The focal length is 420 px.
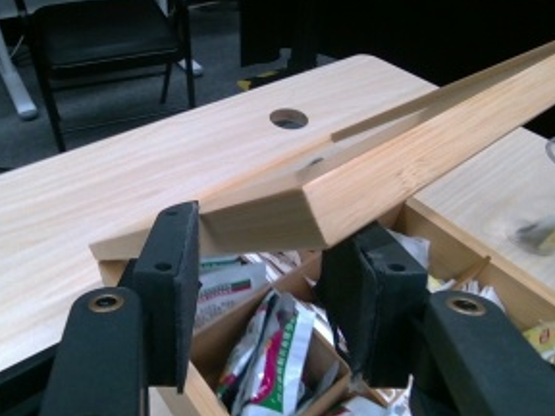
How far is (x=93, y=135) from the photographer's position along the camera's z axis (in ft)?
4.841

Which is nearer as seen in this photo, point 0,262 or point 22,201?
point 0,262

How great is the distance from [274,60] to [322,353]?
1779 mm

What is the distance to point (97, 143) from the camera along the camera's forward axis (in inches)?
18.27

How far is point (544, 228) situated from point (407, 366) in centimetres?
39.0

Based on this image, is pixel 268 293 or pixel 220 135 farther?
pixel 220 135

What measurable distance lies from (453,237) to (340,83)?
376 mm

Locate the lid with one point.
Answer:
(415, 151)

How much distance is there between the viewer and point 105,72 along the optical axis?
1108 millimetres

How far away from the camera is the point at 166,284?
2.81 inches

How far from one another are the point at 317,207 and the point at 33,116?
5.742 feet

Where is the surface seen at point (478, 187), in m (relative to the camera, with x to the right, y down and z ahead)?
(0.216, -0.022, 0.482)

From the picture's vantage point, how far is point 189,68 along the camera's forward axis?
4.028ft

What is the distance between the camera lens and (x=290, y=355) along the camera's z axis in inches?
9.39

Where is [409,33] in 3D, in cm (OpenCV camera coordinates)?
(37.2, -50.0, 125.7)

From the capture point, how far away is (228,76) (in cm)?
189.3

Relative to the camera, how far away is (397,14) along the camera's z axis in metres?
1.274

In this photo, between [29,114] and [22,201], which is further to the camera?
[29,114]
